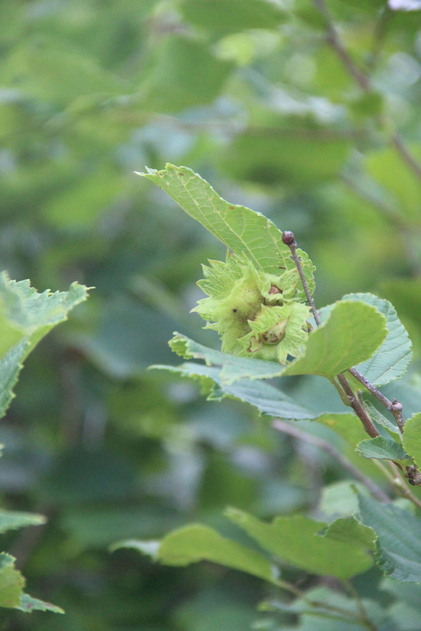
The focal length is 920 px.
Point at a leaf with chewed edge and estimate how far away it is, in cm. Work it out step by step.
Position in the image: (230, 221)
Edge pixels: (147, 168), (314, 281)
Size in pixels = sqrt((314 - 147)^2 + (281 - 168)^2) = 202 px
True size: about 7.1 cm
Distance = focal length * true size / size in pixels = 920 * 7.1 / 202 = 32.3 cm
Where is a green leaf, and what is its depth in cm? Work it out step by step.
Position in the image: (320, 346)
Edge pixels: (180, 356), (385, 331)
Size in pixels = sqrt((385 - 180)^2 + (356 - 331)^2) = 207 px
True size: about 6.7 cm
Distance = focal length * true size / size in pixels = 920 * 6.7 / 207 = 29.8 cm
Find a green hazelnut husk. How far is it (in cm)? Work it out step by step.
Position in the image: (253, 309)
Edge pixels: (203, 271), (302, 347)
Size in pixels = sqrt((302 - 203)^2 + (347 - 271)^2) = 125 px
True size: about 4.3 cm
Distance = focal length * true size / size in pixels = 920 * 4.3 / 125 = 31.6 cm
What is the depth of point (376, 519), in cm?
36.5
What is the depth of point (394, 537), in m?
0.36
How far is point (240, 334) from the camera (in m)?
0.32
